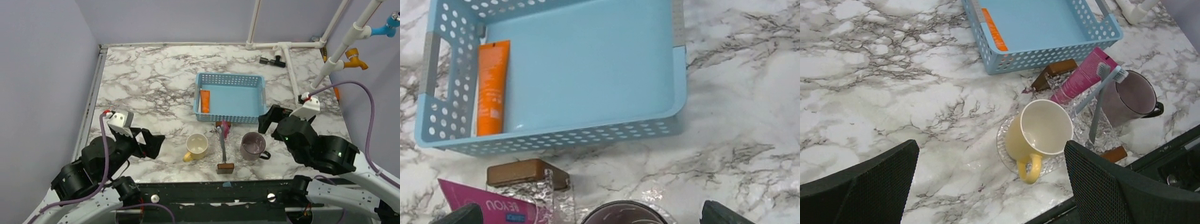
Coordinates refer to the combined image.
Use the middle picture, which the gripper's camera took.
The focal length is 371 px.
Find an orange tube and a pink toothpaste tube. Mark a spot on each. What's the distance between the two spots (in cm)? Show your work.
Orange tube: at (492, 87), depth ≈ 45.7 cm
Pink toothpaste tube: at (492, 209), depth ≈ 30.6 cm
Gap across the image ≈ 14.1 cm
Depth gap = 45.7 - 30.6 = 15.1 cm
Distance = √(gap across the image² + depth gap²) = √(14.1² + 15.1²) = 20.7 cm
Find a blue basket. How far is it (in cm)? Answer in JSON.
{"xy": [674, 20], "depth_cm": 33.3}
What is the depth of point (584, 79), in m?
0.44
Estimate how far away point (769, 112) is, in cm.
37.2
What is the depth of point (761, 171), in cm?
36.2
